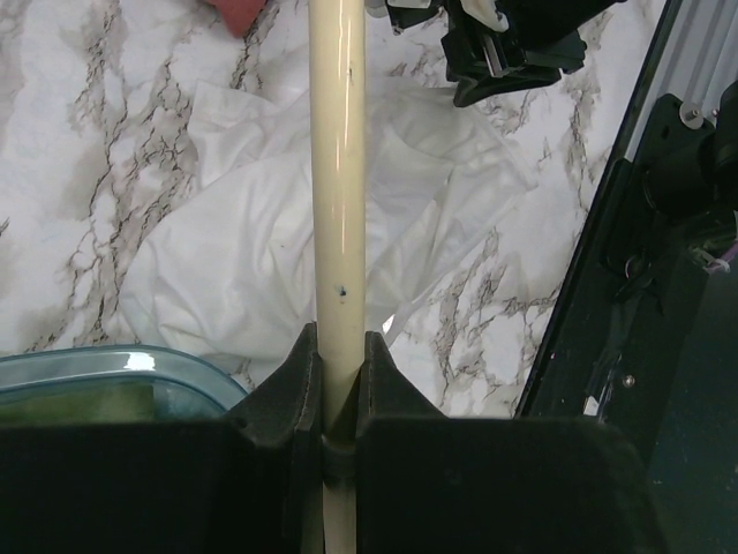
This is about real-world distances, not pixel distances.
point-to-point distance pixel column 166, row 102–pixel column 435, row 152:
8.0 inches
pixel column 358, row 40/pixel column 120, row 121 farther from lens:
pixel column 120, row 121
estimated depth of pixel column 166, row 102:
12.4 inches
pixel column 438, row 211 observed depth:
14.2 inches
